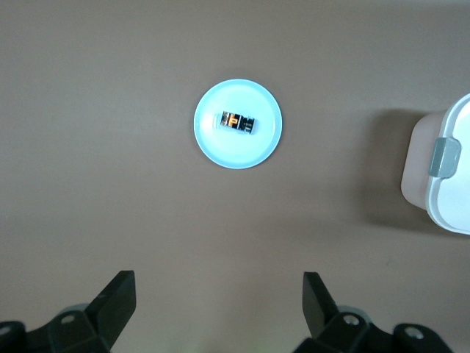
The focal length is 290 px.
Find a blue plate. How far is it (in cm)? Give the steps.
Location: (233, 148)
Edge pixels: (237, 79), (237, 168)
Size in the image = 168 - 79 = 89 px
True size ~ 18.5 cm
Depth = focal length * true size / size in the image = 290 * 18.5 / 89 = 60.3 cm
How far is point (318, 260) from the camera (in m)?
0.646
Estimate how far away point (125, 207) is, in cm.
64.3
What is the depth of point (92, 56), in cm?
60.6
